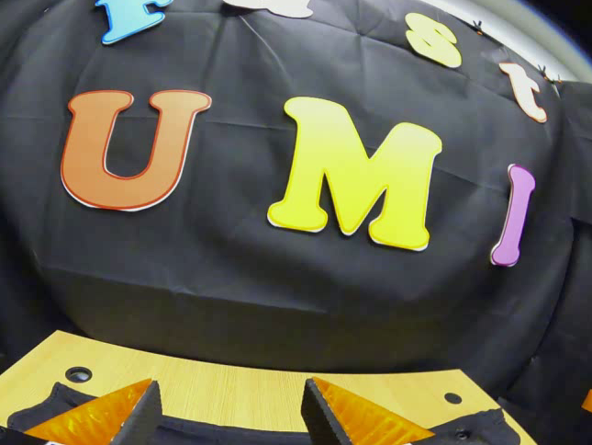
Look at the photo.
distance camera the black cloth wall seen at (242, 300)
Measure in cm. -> I'd say 50.9 cm.
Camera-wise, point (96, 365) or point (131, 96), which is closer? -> Point (96, 365) is nearer.
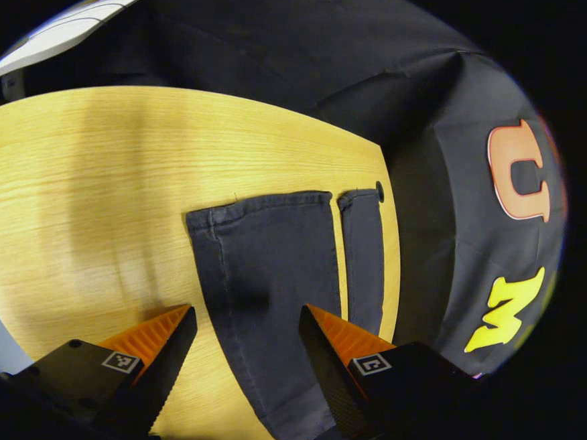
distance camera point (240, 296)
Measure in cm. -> I'd say 15.6 cm.
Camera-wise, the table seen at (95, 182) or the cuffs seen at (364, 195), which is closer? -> The table is nearer.
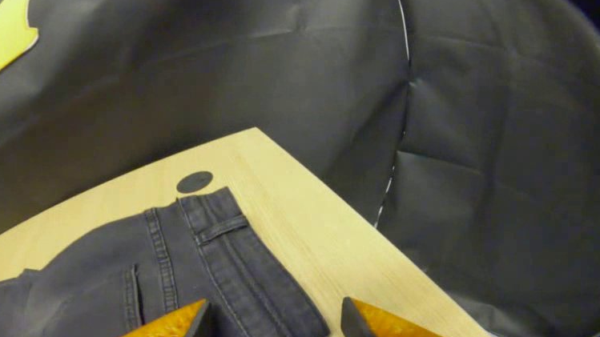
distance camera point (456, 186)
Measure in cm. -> I'd say 59.2 cm.
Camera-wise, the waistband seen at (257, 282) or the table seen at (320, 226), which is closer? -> The waistband is nearer.
